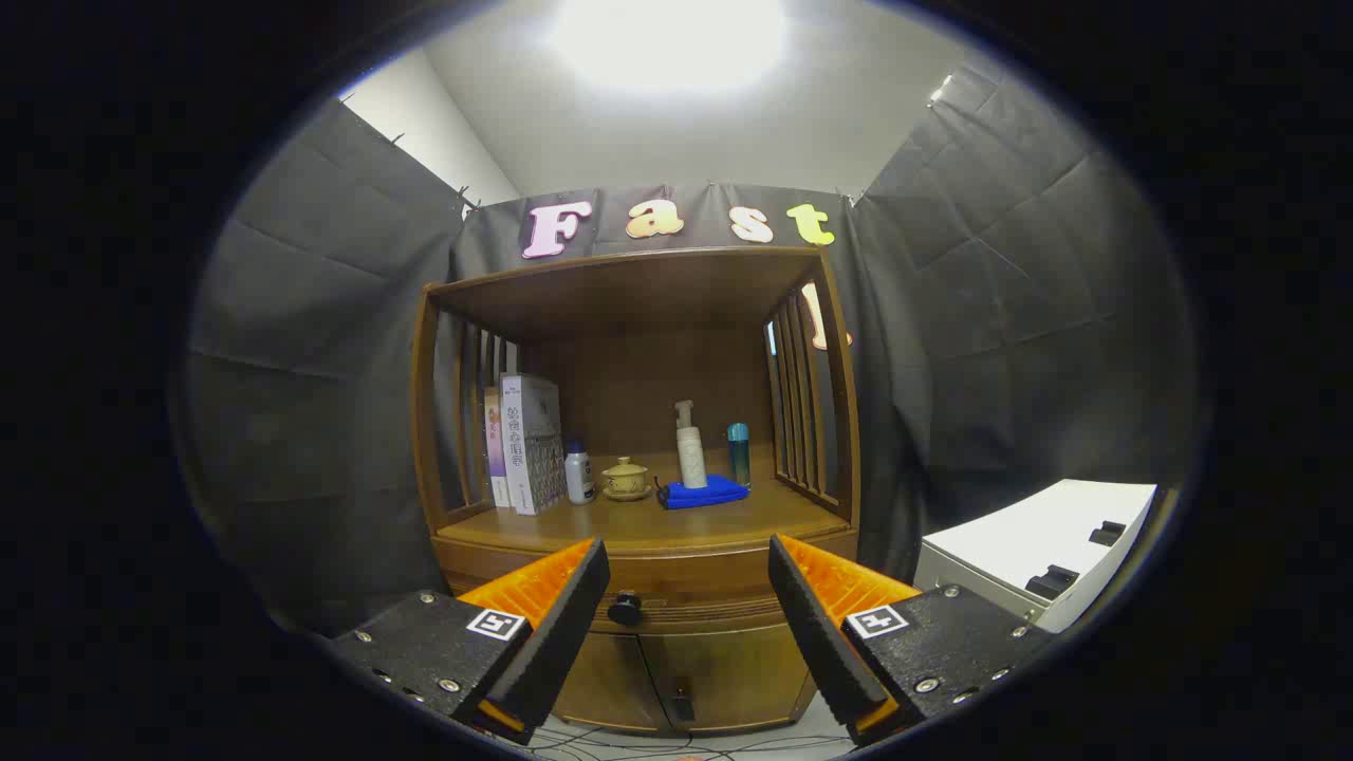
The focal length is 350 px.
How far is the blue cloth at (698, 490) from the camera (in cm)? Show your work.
True span ≈ 11.9 cm
Edges: (668, 495), (740, 485)
Apparent span = √((740 − 668)² + (495 − 485)²) = 73 px
Depth = focal length × true span / apparent span = 350 × 11.9 / 73 = 57.1 cm
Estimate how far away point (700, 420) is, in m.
0.701
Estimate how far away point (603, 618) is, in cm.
32.1
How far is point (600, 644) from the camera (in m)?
0.311
